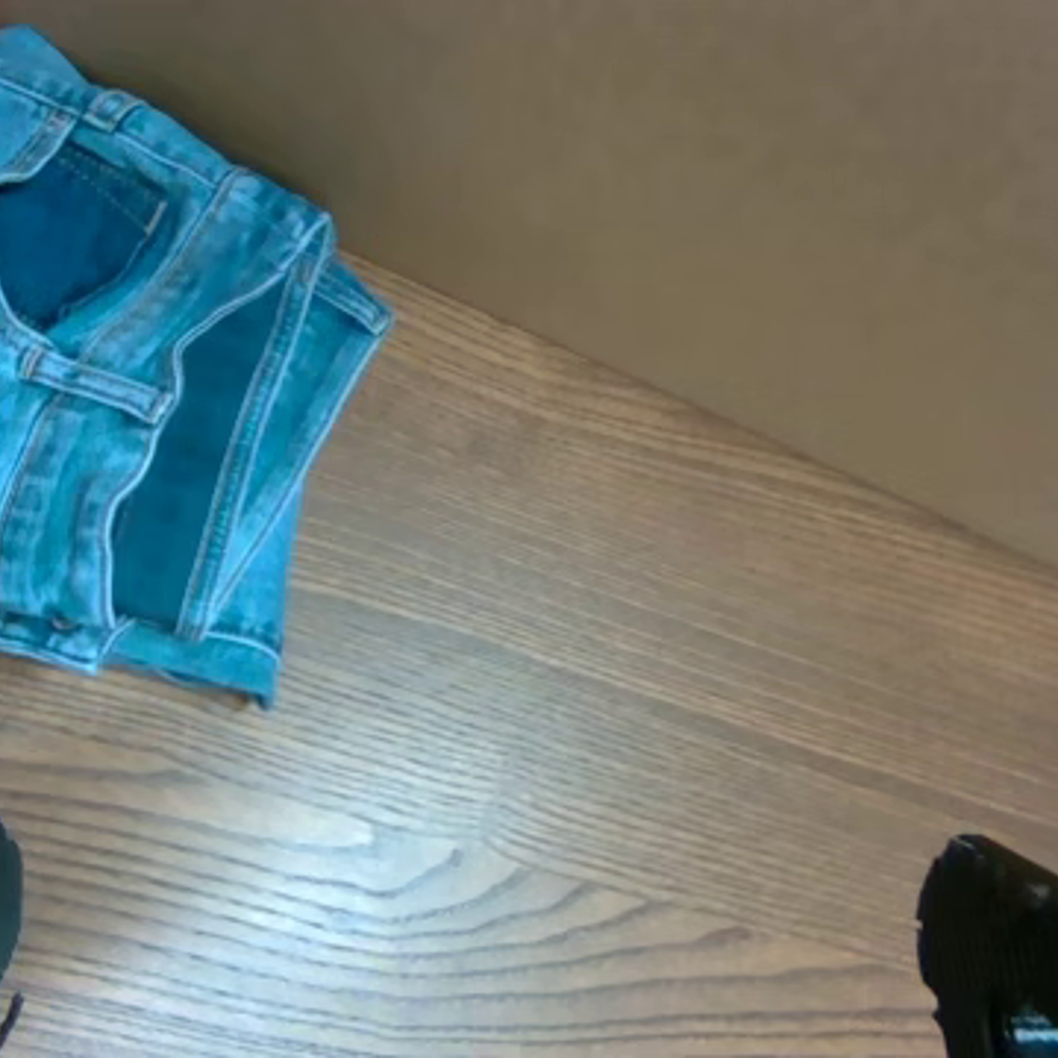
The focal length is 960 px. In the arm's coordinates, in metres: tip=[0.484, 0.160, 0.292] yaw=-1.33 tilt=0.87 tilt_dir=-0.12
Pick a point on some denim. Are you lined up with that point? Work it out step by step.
Denim: at (57, 333)
Where the gripper would land if it went straight down: (161, 871)
Gap right in the picture ≈ -0.061 m
Gap up in the picture ≈ 0.174 m
Picture right, in the arm's axes = (cos(yaw), sin(yaw)) = (cos(-1.33), sin(-1.33)) = (0.238, -0.971)
Picture up, in the arm's axes = (-sin(yaw), cos(yaw)) = (0.971, 0.238)
Move = gap right × picture right + gap up × picture up = -0.061 × (0.238, -0.971) + 0.174 × (0.971, 0.238) = (0.154, 0.101) m
Goal = tip + move = (0.484, 0.160) + (0.154, 0.101) = (0.638, 0.261) m
Length of the move = √(0.154² + 0.101²) = 0.184 m
Lined up (within 0.02 m)? 0.184 ≥ 0.02, so no
